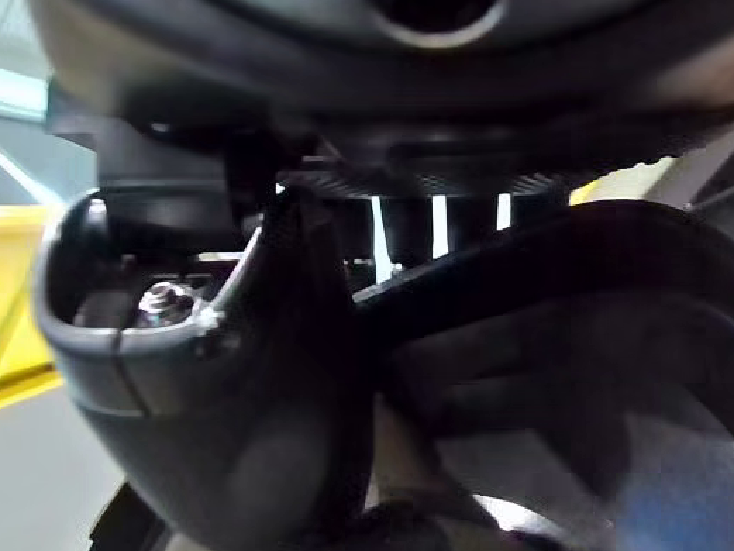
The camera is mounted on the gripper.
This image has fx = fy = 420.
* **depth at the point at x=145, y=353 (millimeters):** 51
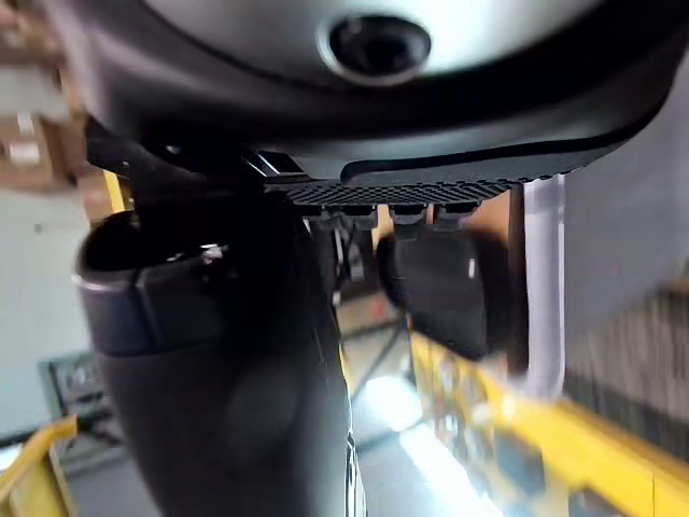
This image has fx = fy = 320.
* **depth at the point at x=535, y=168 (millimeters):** 65
